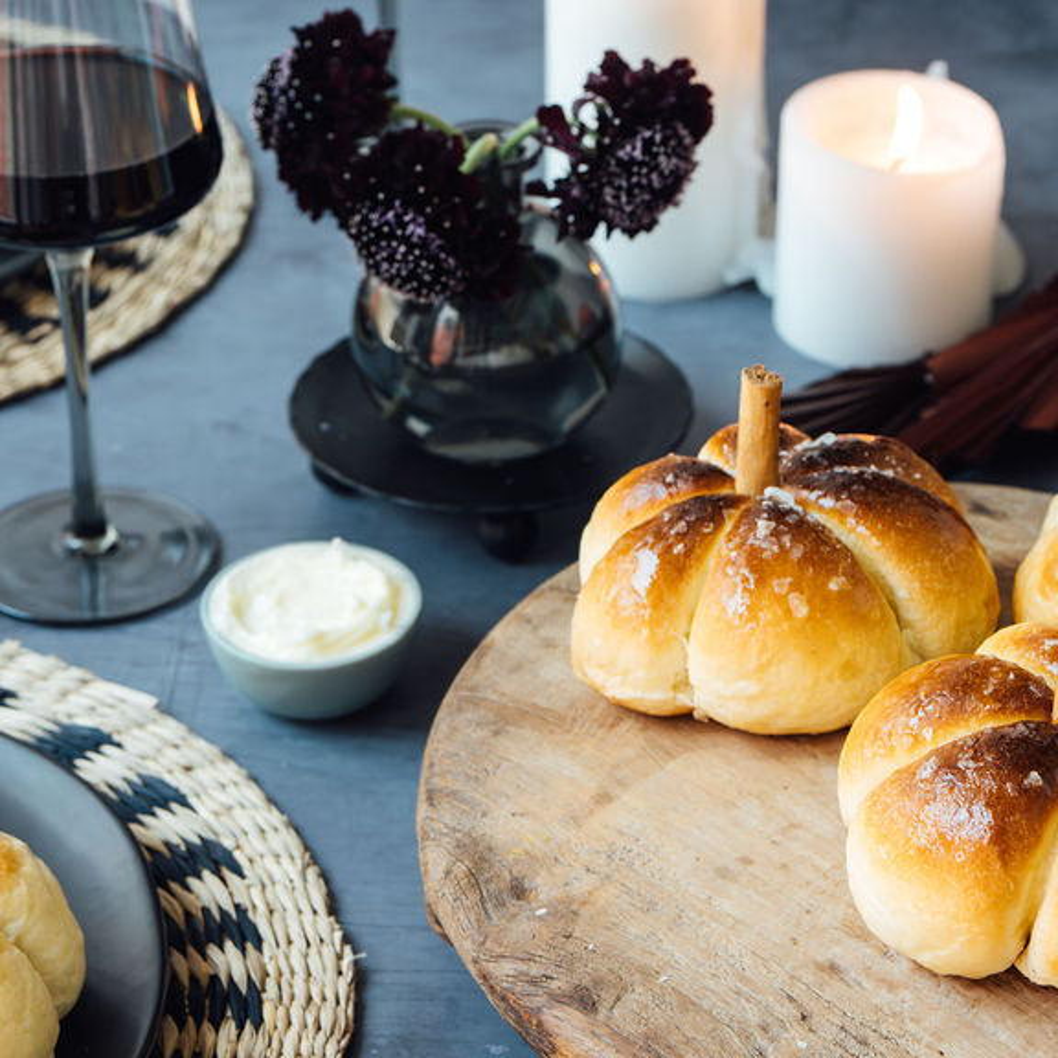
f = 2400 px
**Question:** Teleop here, how wide is the dark glass vase so I can set the jaws? Roughly is fine.
**Answer:** 8 cm.

**Question:** narrower than 11 cm, the white pillar candle at (884,217)?
**Answer:** Yes.

**Question:** Depth reading at the golden brown bread crust at (796,603)? Roughly is fine.
**Answer:** 63 cm.

